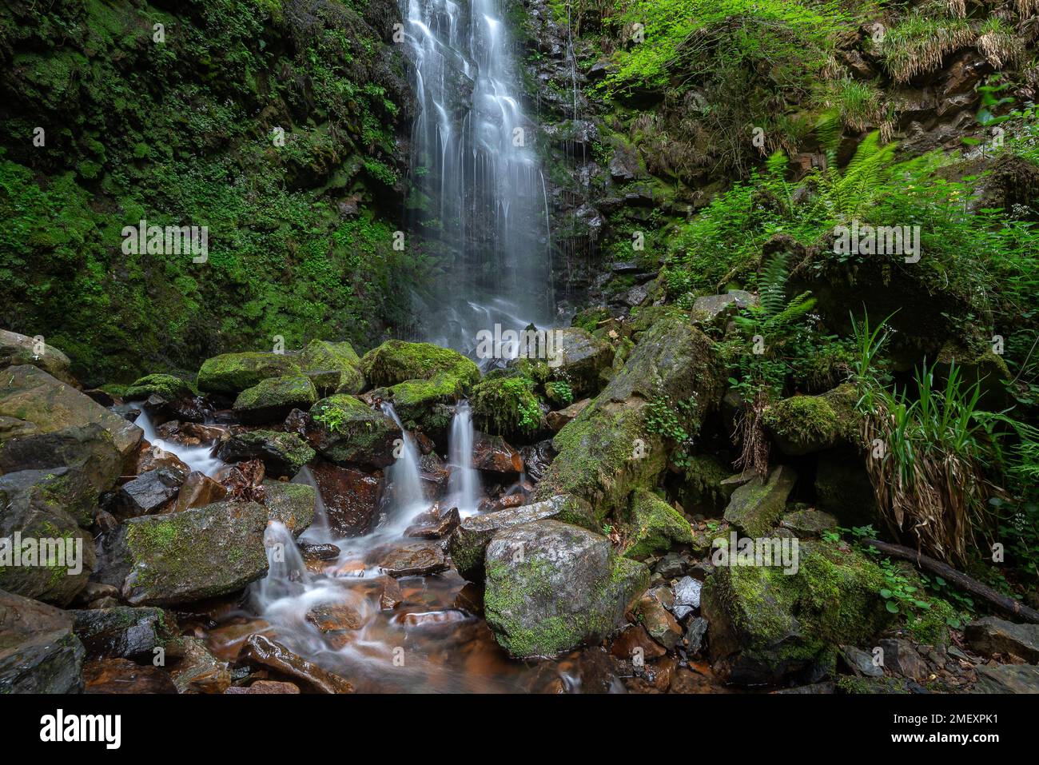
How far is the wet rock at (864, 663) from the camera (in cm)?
263.1
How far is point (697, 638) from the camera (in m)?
3.104
